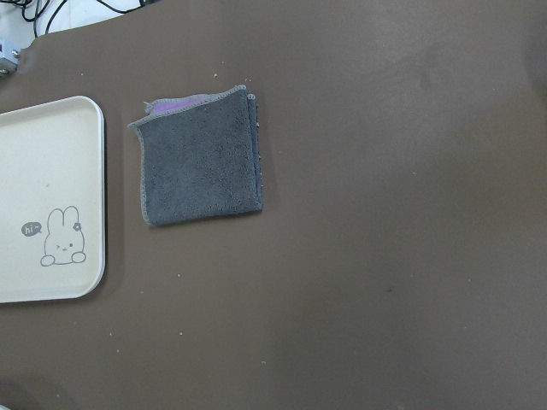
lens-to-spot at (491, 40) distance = 0.34 meters.
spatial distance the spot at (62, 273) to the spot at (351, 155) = 0.33 meters.
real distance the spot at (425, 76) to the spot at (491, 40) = 0.06 meters.
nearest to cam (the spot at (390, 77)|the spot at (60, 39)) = The spot at (390, 77).
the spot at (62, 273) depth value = 0.42 meters.
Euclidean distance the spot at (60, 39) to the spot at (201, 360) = 0.41 meters.
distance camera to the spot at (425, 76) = 0.35 meters.
